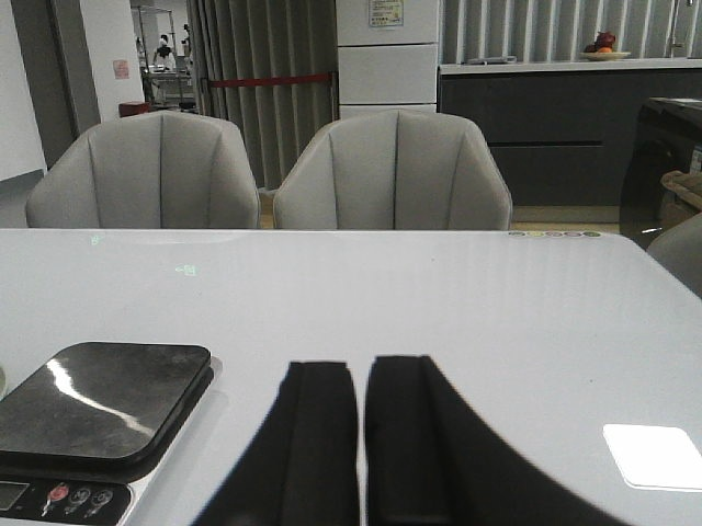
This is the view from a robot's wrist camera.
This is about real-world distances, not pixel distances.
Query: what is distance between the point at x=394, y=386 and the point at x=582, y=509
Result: 4.8 cm
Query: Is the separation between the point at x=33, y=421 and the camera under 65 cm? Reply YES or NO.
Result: YES
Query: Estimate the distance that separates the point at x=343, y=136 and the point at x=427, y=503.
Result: 113.0 cm
